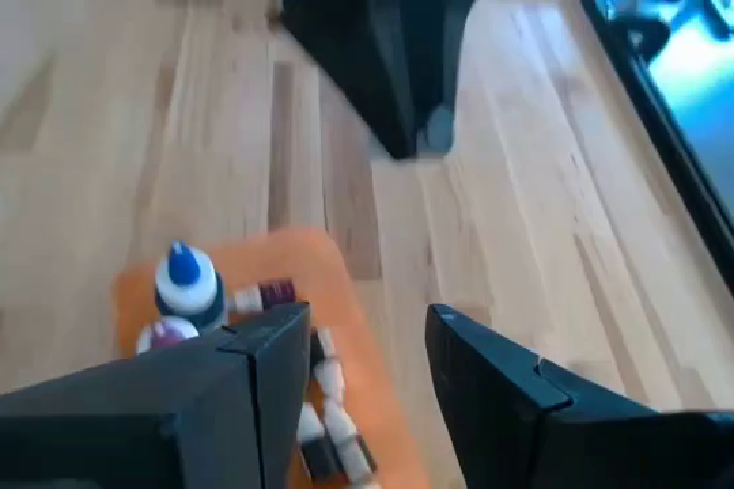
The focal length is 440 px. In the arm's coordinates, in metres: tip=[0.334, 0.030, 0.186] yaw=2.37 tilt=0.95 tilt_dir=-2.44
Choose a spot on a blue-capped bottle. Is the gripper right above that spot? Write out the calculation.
Blue-capped bottle: pixel (189, 284)
Where the gripper would land: (311, 442)
Error right in the image ≈ -0.066 m
Error up in the image ≈ 0.053 m
Image right, in the arm's axes = (cos(yaw), sin(yaw)) = (cos(2.37), sin(2.37)) = (-0.717, 0.697)
Image up, in the arm's axes = (-sin(yaw), cos(yaw)) = (-0.697, -0.717)
Move = error right × image right + error up × image up = -0.066 × (-0.717, 0.697) + 0.053 × (-0.697, -0.717) = (0.010, -0.084) m
Target = tip + move = (0.334, 0.030) + (0.010, -0.084) = (0.344, -0.054) m
Distance to move = √(0.010² + (-0.084)²) = 0.085 m
Lined up (within 0.02 m)? 0.085 ≥ 0.02, so no
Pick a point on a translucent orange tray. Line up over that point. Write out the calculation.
Translucent orange tray: pixel (294, 253)
Where the gripper would land: (311, 442)
Error right in the image ≈ -0.017 m
Error up in the image ≈ 0.132 m
Image right, in the arm's axes = (cos(yaw), sin(yaw)) = (cos(2.37), sin(2.37)) = (-0.717, 0.697)
Image up, in the arm's axes = (-sin(yaw), cos(yaw)) = (-0.697, -0.717)
Move = error right × image right + error up × image up = -0.017 × (-0.717, 0.697) + 0.132 × (-0.697, -0.717) = (-0.080, -0.106) m
Target = tip + move = (0.334, 0.030) + (-0.080, -0.106) = (0.254, -0.076) m
Distance to move = √((-0.080)² + (-0.106)²) = 0.133 m
Lined up already (within 0.02 m)? 0.133 ≥ 0.02, so no
